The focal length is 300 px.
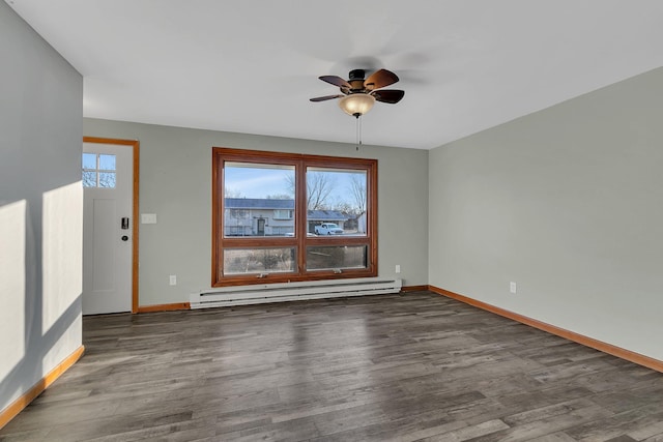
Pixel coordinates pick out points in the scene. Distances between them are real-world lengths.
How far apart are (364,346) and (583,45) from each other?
2.89m

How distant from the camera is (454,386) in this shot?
84.6 inches

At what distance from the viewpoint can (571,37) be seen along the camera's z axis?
2.01 meters

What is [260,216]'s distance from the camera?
4414 mm

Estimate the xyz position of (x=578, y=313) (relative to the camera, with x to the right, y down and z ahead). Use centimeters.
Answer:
(244, 91, 297)

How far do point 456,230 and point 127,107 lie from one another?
4543 mm

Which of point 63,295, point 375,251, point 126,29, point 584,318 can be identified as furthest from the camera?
point 375,251

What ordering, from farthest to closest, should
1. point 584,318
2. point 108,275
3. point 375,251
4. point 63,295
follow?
point 375,251 → point 108,275 → point 584,318 → point 63,295

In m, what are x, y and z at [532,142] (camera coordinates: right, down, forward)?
(2.29, -0.90, 3.43)

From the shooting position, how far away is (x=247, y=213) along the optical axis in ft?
14.3

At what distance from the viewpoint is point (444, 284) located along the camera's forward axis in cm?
480

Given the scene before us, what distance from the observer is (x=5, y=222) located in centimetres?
175

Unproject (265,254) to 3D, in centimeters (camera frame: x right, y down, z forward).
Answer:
(-96, 49, 442)

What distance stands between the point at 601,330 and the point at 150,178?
17.0 ft

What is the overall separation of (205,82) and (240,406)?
8.53 feet

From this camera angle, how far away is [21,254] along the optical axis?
1883 millimetres

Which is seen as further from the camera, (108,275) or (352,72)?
(108,275)

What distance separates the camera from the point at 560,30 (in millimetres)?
1942

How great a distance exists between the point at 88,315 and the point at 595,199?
565 centimetres

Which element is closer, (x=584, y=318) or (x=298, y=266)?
(x=584, y=318)

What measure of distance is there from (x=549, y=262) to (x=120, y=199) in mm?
5055

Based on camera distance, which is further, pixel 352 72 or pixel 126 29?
pixel 352 72

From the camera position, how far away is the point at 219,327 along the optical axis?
3.30m
